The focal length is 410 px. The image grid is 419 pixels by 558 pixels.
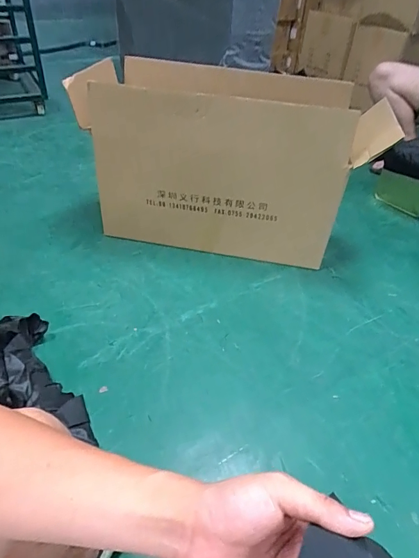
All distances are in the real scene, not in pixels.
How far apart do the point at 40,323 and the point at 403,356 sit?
100.0 centimetres

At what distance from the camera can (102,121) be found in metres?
1.309

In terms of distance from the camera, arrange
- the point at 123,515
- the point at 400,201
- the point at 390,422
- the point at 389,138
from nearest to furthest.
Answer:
the point at 123,515 < the point at 390,422 < the point at 389,138 < the point at 400,201

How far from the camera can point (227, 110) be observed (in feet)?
3.806

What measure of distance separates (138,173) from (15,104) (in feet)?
3.779

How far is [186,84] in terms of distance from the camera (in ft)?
3.717

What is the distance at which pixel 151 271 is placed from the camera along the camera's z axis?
134.8 cm

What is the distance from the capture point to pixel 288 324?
122.5cm

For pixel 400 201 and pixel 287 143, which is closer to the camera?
pixel 287 143

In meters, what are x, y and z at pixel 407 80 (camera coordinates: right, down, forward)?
(0.852, -0.855, 1.777)

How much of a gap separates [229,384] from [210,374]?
58 millimetres

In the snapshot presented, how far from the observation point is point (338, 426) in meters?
0.991

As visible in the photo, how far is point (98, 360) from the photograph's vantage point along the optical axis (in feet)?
3.543

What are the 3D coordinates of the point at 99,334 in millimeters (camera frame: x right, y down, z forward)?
(-308, 155, 1157)

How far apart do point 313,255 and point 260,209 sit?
0.242m

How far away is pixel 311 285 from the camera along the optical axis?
1343mm

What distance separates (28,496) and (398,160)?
1784 mm

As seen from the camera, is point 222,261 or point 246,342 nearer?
point 246,342

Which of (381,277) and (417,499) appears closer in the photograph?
(417,499)

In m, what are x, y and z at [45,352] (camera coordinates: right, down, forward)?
(-0.429, 0.193, 1.081)

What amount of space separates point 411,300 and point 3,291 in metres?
1.272

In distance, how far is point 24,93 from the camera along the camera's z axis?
2.124 m

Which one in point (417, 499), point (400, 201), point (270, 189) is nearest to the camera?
point (417, 499)
